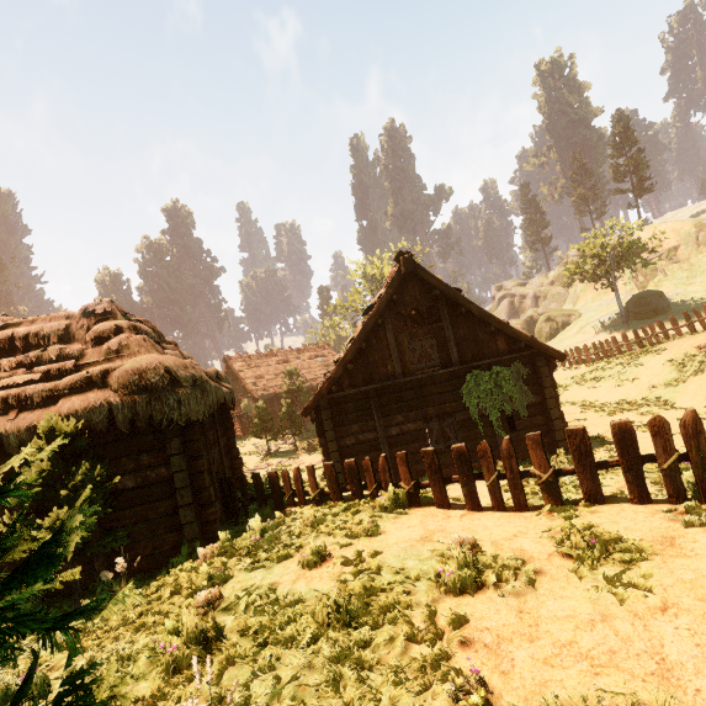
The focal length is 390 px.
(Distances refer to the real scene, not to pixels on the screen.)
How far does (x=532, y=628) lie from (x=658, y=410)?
55.3 feet

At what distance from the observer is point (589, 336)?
40920 mm

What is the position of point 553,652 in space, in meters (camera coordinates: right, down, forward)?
(1.74, 2.59, 3.32)

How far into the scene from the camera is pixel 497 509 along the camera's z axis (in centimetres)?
676

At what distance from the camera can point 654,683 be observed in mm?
2841

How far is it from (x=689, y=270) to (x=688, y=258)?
2.22 metres

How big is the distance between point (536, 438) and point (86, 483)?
788 cm

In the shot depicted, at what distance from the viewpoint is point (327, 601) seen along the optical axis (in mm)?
4250

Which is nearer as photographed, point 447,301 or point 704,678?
point 704,678

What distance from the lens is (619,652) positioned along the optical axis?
10.4ft

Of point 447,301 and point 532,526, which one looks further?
point 447,301

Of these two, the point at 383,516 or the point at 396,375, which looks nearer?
the point at 383,516

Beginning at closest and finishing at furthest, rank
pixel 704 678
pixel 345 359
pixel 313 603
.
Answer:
pixel 704 678 < pixel 313 603 < pixel 345 359

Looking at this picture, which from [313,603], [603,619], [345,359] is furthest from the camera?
[345,359]

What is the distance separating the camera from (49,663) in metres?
4.73

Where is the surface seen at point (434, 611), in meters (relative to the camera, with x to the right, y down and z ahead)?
(0.86, 2.74, 4.08)

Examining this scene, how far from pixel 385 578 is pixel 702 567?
3.42m

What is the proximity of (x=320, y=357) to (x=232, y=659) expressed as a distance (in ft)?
129

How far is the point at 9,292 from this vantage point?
2645 inches

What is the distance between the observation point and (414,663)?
344cm

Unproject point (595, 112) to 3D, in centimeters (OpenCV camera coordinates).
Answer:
(4515, -4443, 7461)

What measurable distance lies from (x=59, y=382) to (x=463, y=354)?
1178 cm

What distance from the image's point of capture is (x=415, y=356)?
14223 millimetres
